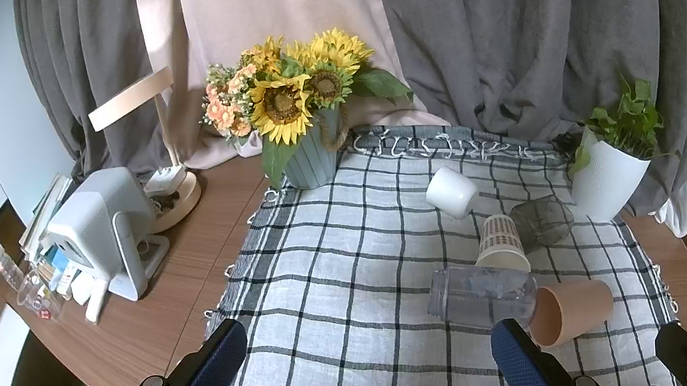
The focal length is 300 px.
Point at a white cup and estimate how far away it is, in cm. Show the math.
Location: (451, 193)
Opposite edges: (441, 211), (461, 174)
Size in the image = sqrt((461 - 441)**2 + (211 - 174)**2) = 42 px
Real size ~ 6.5 cm
Distance = focal length * real size / size in the image = 300 * 6.5 / 42 = 46.4 cm
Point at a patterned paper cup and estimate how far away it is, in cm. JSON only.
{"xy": [501, 242], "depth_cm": 33.9}
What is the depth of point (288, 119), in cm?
36.3
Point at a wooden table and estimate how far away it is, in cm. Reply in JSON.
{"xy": [178, 276], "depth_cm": 42.1}
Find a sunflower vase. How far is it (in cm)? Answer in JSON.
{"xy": [304, 125], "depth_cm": 36.1}
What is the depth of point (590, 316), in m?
0.267
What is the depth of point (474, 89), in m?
0.487
